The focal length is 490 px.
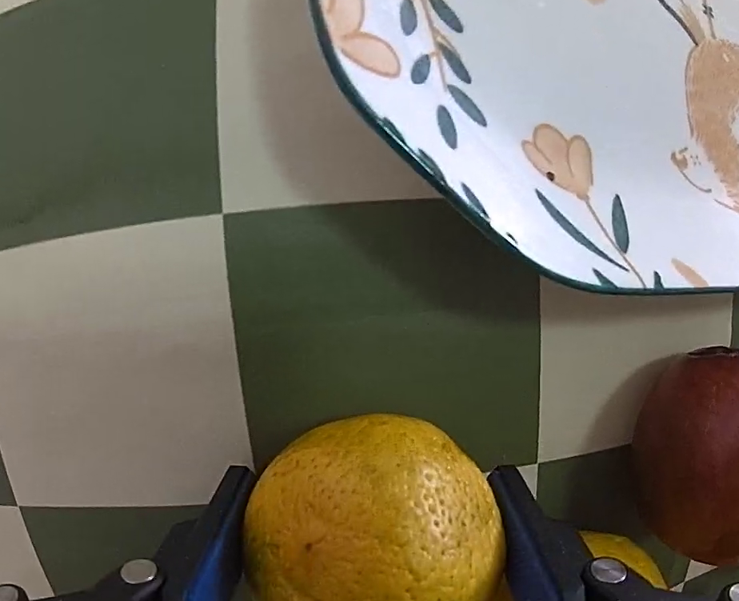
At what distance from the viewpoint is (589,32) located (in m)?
0.11

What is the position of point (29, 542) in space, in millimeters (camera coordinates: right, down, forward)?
(-108, 73, 113)

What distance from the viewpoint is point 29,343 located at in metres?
0.11

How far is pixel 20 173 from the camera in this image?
0.336 feet

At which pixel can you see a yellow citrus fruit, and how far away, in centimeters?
(373, 543), 8.0 centimeters

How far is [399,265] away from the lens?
4.62 inches

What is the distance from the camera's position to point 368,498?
8.5 cm

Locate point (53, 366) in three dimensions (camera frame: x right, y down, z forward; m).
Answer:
(-0.083, 0.015, 0.109)

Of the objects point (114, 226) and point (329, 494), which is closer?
point (329, 494)

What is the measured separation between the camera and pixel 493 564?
0.287 feet

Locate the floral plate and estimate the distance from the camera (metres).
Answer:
(604, 42), 0.109 metres

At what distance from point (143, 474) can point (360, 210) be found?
89mm

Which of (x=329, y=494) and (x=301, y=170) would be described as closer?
(x=329, y=494)

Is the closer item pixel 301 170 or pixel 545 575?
pixel 545 575

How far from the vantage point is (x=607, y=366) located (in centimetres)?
12.8

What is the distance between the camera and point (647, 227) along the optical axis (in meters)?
0.11

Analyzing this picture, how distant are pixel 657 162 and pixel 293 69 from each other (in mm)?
99

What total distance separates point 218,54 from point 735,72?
0.516 feet

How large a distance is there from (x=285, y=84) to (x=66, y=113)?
0.189 ft
